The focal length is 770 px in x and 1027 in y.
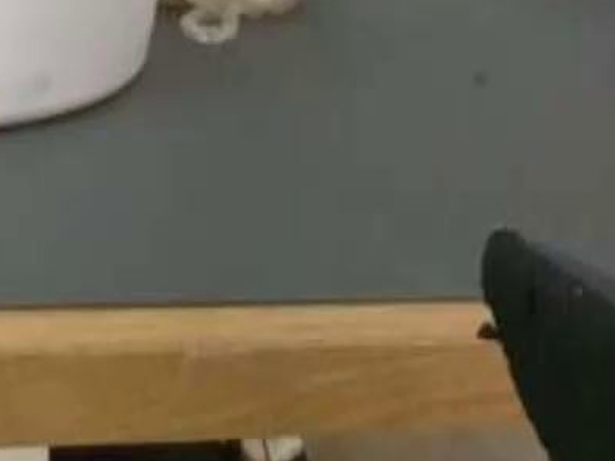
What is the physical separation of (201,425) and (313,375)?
0.032m

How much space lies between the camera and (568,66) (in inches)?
17.30

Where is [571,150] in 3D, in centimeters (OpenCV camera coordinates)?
(10.3, -2.4, 33.9)

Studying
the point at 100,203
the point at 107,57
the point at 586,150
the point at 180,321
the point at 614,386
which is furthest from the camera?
the point at 586,150

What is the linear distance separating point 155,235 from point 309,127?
104 millimetres

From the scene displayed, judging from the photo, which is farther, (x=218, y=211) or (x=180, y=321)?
(x=218, y=211)

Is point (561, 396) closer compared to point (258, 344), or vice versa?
point (561, 396)

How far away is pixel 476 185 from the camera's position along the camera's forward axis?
295mm

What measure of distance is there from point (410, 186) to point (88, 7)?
0.127 m

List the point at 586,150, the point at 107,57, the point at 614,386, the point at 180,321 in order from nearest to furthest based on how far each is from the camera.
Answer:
the point at 614,386 → the point at 180,321 → the point at 107,57 → the point at 586,150

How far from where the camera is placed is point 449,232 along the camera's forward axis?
0.262 m

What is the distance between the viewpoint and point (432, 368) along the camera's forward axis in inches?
8.72

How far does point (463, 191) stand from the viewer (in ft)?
0.947

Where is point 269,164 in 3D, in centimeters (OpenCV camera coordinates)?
(-1.5, -1.8, 28.3)

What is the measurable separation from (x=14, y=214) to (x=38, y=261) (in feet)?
0.082

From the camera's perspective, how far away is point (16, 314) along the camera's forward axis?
0.623 ft

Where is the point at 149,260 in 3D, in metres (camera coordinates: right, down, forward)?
(-0.046, 0.006, 0.218)

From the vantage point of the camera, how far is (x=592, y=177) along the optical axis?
31.6 cm

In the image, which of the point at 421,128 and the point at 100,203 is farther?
the point at 421,128

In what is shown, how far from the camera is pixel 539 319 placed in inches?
4.65

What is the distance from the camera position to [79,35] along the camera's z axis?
0.900 ft

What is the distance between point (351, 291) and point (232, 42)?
19.9 centimetres
